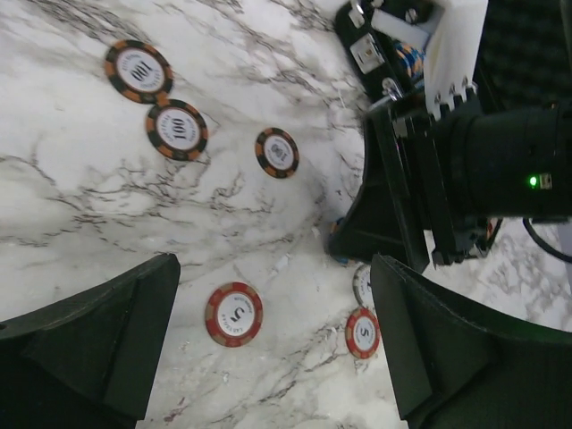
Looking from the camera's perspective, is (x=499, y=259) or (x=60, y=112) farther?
(x=499, y=259)

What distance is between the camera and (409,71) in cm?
32.9

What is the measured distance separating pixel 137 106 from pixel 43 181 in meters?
0.068

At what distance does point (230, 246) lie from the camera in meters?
0.229

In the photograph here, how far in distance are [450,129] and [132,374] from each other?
0.587 feet

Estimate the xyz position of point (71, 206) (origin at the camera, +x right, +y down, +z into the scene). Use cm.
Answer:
(-11.1, -0.6, 17.8)

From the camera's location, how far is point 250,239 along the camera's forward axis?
9.44 inches

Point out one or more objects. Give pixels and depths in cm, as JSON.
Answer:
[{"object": "red chip", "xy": [234, 315], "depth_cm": 22.1}]

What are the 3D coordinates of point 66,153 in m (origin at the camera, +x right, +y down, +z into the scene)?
(-0.116, -0.034, 0.180)

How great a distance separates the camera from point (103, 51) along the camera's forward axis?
20.2 cm

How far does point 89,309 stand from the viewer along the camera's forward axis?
86 mm

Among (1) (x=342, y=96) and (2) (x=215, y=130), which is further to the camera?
(1) (x=342, y=96)

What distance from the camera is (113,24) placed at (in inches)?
8.19

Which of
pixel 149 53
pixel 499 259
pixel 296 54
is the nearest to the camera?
pixel 149 53

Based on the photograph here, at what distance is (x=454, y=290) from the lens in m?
0.392

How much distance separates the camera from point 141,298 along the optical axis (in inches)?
4.39

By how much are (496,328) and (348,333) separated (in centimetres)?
21.7

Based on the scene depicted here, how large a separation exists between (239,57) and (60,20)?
0.378ft
